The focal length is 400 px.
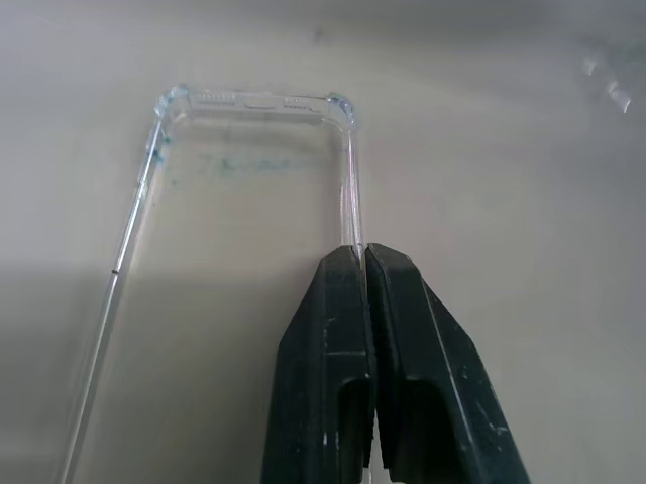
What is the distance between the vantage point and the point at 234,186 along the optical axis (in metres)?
0.11

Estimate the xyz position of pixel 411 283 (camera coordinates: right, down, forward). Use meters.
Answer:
(0.016, 0.007, 0.072)

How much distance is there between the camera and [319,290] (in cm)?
7.2

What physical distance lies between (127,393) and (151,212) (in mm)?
47

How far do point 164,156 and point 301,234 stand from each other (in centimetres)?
4.8

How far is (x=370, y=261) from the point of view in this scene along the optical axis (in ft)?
0.27

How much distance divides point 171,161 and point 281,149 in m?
0.03

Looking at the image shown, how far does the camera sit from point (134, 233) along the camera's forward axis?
0.345ft

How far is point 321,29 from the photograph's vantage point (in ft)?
0.48

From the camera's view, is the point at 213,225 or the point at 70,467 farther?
the point at 213,225

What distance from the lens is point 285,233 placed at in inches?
4.26

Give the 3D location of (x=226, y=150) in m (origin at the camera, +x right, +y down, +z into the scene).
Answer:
(-0.029, -0.028, 0.119)

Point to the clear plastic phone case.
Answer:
(243, 183)

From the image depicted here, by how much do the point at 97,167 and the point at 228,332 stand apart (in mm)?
64

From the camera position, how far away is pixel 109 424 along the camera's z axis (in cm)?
8.4

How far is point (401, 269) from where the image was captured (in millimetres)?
76

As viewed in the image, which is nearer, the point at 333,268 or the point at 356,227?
the point at 333,268

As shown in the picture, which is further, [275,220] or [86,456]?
[275,220]
